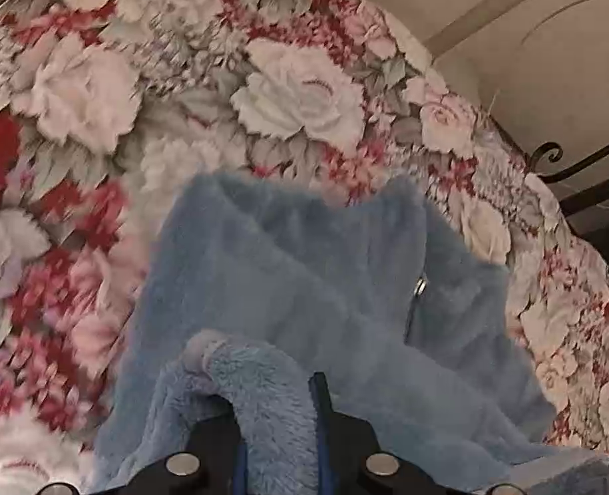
<question>At which pixel can you see the blue fleece jacket, and how far away, in inches?</question>
<answer>x=320, y=301, 8.7 inches</answer>
<question>How far from the camera would you say pixel x=169, y=174 is? Give it in inches.</question>
<answer>8.7 inches</answer>
<question>Work out how far pixel x=209, y=59 is from the camera's viewpoint. Give it in inches.</question>
<answer>10.0 inches</answer>
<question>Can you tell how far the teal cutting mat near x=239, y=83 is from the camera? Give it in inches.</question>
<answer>teal cutting mat not visible</answer>
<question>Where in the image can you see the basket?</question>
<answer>not in this picture</answer>
